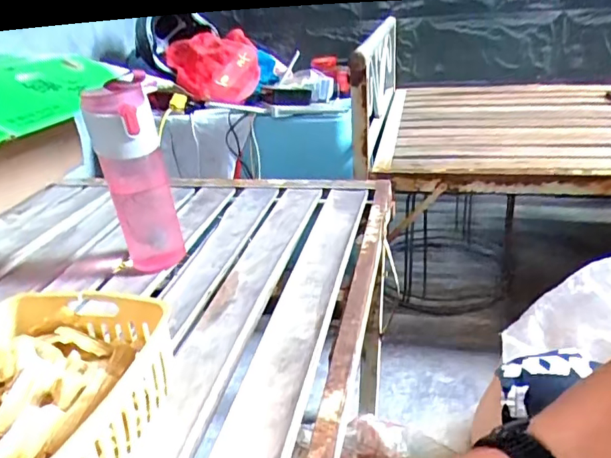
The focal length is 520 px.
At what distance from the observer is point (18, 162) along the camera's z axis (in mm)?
867

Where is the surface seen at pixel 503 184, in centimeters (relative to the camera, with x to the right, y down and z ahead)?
(36.6, -8.3, 96.6)

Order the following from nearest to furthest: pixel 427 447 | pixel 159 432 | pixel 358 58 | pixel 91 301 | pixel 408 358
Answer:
pixel 159 432
pixel 91 301
pixel 427 447
pixel 358 58
pixel 408 358

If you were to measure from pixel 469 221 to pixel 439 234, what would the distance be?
6.00 inches

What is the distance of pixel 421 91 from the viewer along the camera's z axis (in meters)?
1.64

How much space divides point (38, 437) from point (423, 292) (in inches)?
39.59

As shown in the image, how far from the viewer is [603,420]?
0.28 meters

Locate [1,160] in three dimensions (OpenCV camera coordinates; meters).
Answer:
(-0.497, -0.113, 0.854)

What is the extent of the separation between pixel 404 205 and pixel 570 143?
1.277 ft

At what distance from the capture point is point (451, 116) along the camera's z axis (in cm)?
133.3

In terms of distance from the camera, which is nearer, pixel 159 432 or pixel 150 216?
pixel 159 432

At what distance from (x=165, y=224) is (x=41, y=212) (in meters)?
0.33

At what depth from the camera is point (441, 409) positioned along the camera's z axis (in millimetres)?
944

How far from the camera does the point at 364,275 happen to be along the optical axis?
0.61 meters

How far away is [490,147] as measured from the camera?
1.10 meters

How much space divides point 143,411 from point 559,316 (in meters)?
0.43

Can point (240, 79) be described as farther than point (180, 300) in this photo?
Yes

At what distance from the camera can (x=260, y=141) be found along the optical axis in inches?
49.09

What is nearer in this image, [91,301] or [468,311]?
[91,301]

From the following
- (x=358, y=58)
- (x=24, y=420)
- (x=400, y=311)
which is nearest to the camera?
(x=24, y=420)

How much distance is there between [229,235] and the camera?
712 millimetres

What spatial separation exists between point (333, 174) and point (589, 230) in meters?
0.81

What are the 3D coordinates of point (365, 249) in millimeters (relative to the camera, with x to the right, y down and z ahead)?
(76, 25, 655)
